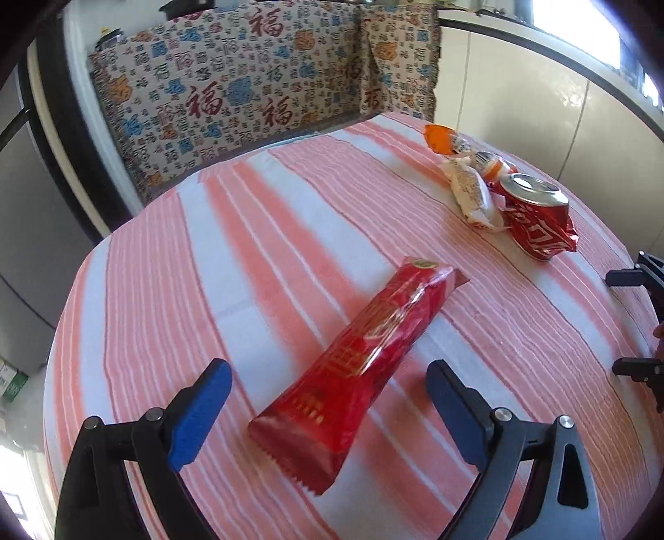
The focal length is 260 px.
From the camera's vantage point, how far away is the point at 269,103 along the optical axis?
2.291 feet

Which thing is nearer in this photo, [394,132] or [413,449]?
[413,449]

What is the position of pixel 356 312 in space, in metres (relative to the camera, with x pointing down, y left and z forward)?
(0.015, -0.016, 0.136)

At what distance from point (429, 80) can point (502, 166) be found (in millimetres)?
819

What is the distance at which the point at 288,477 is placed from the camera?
88 millimetres

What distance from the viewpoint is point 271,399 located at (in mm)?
111

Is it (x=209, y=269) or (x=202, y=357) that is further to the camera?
(x=209, y=269)

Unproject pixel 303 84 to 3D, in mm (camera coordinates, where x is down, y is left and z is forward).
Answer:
(-725, 87, 710)

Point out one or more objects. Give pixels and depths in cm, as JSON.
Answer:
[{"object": "crushed red can", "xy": [538, 218], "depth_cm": 13.3}, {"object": "long red snack wrapper", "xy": [365, 353], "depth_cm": 9.7}, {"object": "striped tablecloth", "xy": [249, 258], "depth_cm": 16.5}, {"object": "patterned cover", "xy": [249, 83], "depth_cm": 60.5}, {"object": "white wrapper", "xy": [473, 193], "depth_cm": 16.5}]

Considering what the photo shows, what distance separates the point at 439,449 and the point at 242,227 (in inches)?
7.52

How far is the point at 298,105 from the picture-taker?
0.770 metres

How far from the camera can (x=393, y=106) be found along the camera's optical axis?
82.9 cm

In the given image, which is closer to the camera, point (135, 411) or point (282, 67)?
point (135, 411)

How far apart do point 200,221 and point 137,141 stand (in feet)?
2.234

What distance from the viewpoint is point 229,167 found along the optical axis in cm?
24.8

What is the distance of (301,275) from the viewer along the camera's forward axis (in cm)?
15.4

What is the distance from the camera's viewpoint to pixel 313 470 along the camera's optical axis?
0.078 meters

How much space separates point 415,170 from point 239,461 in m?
0.259
